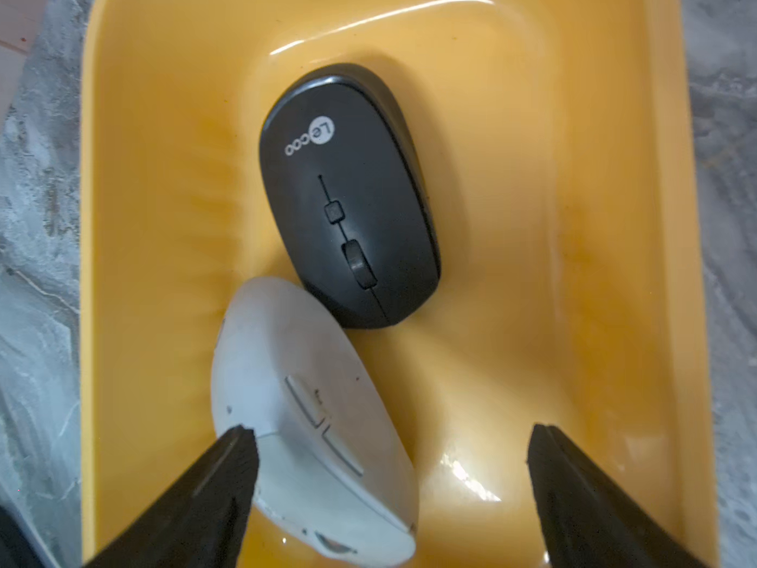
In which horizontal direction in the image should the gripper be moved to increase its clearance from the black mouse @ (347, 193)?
right

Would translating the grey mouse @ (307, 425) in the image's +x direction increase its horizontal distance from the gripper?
no

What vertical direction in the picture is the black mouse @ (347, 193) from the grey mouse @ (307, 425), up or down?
up

